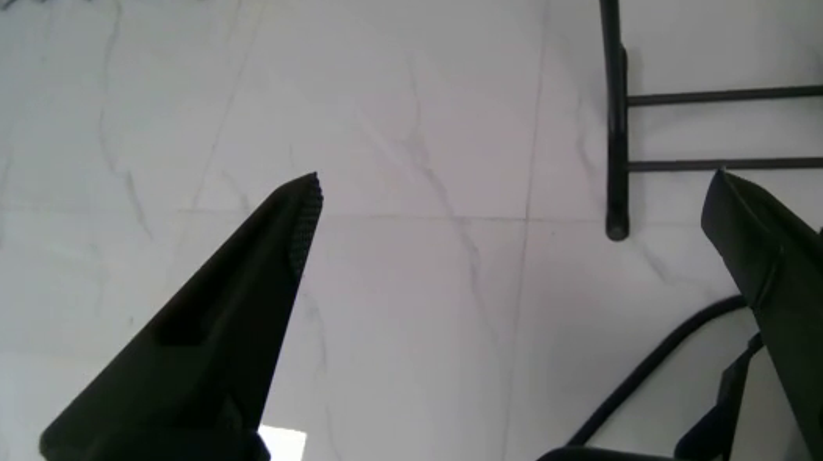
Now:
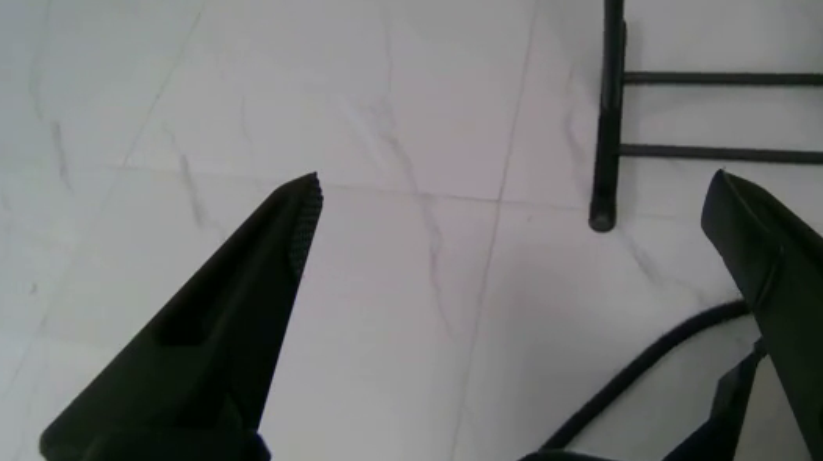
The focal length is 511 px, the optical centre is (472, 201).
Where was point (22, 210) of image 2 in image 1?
[109, 253]
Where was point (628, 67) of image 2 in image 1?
[630, 92]
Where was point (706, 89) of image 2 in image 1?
[701, 107]
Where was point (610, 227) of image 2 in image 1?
[625, 236]
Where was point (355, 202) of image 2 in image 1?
[399, 228]
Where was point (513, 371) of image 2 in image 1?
[550, 366]
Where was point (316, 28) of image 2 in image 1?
[348, 72]
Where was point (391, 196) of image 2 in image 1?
[431, 220]
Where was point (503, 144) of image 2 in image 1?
[524, 168]
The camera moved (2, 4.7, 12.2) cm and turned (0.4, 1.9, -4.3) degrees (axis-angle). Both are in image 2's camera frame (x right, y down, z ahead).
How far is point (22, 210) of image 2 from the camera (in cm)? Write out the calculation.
Match in image 1: (109, 253)
Lens distortion: small
Without the rotation = (109, 253) rotated by (-0.4, -1.9, 4.3) degrees = (80, 229)
Shift in x = 80 - 22 = 58 px
Pixels from centre = 80 - 472 = -392 px
Depth = (focal length * move right - pixels from centre * move ahead) / shift = (511 * 2 - (-392) * 12.2) / 58 = (1022 - (-4782.4)) / 58 = 5804.4 / 58 = 100.1 cm
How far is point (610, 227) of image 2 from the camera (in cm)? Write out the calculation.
Match in image 1: (625, 236)
Lens distortion: small
Without the rotation = (625, 236) rotated by (-0.4, -1.9, 4.3) degrees = (604, 250)
Shift in y = 250 - 227 = 23 px
Pixels from centre = 250 - 201 = 49 px
Depth = (focal length * move down - pixels from centre * move ahead) / shift = (511 * 4.7 - 49 * 12.2) / 23 = (2401.7 - 597.8) / 23 = 1803.9 / 23 = 78.4 cm
